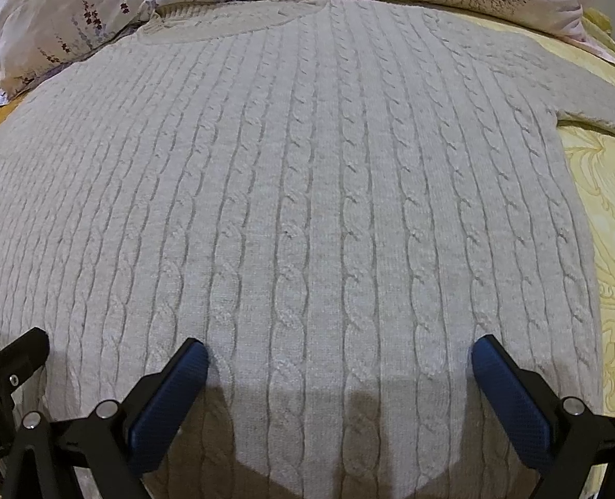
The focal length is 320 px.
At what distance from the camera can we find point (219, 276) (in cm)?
11.1

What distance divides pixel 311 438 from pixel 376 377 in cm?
2.8

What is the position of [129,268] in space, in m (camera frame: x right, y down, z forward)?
(-0.071, 0.007, 0.114)

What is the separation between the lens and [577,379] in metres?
0.079

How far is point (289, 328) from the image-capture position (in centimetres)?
10.1

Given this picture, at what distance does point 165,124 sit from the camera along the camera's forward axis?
0.507 ft

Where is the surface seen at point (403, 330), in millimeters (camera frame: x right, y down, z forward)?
(30, 26, 98)

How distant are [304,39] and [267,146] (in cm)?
11.5

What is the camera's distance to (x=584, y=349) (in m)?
0.083

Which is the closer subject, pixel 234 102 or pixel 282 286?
pixel 282 286

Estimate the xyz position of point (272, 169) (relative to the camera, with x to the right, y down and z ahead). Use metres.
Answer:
(-0.015, -0.033, 0.132)

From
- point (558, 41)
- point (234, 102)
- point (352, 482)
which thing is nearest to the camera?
point (352, 482)

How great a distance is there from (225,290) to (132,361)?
4.4 cm

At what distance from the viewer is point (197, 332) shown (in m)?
0.103

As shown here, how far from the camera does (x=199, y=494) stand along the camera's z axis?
0.079m

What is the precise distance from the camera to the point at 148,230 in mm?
122

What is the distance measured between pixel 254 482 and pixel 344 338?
0.056 metres

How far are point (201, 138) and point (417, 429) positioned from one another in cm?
15.1

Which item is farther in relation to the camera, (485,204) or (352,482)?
(485,204)

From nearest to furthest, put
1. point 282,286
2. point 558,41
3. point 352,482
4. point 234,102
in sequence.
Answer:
point 352,482, point 282,286, point 234,102, point 558,41

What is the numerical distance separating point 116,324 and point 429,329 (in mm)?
112

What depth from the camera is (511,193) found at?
11.9 cm
